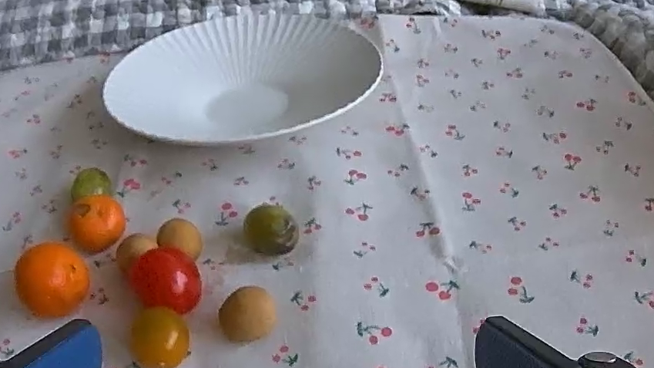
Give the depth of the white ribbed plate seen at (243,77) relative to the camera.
48.3 cm
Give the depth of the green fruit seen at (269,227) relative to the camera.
31.5 cm
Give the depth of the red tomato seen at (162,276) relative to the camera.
28.2 cm
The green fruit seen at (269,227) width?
3.1 cm
